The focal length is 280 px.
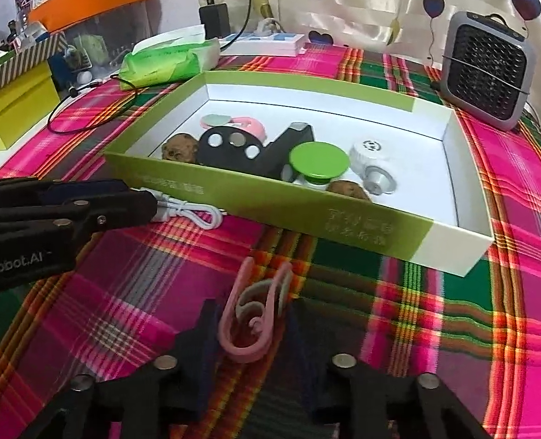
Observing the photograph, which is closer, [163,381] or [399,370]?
[163,381]

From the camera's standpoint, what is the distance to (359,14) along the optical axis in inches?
15.19

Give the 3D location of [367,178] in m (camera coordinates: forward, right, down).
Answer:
(0.171, 0.061, -0.026)

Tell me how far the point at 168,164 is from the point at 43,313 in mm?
122

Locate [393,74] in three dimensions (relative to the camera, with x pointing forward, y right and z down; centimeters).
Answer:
(35.0, 18.3, -21.4)

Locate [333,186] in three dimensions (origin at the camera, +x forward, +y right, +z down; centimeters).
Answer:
(14.8, 3.4, -1.8)

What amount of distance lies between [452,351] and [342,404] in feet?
0.29

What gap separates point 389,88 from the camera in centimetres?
30.9

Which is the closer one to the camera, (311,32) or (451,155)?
(451,155)

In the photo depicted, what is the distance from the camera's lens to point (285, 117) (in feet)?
0.80

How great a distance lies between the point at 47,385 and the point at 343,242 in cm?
18.4

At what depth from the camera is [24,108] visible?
310 millimetres

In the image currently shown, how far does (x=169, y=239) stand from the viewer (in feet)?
0.53

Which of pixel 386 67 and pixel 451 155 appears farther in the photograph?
pixel 386 67

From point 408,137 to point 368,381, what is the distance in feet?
0.71

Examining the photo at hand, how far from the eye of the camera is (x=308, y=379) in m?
0.07

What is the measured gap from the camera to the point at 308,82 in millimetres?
231

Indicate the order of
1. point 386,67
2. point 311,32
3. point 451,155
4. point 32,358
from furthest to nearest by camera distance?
point 311,32 → point 386,67 → point 451,155 → point 32,358

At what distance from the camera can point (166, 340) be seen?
0.392 ft

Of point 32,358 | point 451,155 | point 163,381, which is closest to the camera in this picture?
point 163,381

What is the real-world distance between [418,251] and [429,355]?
2.13 inches

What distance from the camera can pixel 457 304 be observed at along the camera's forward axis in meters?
0.12

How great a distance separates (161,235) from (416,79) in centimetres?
40.9
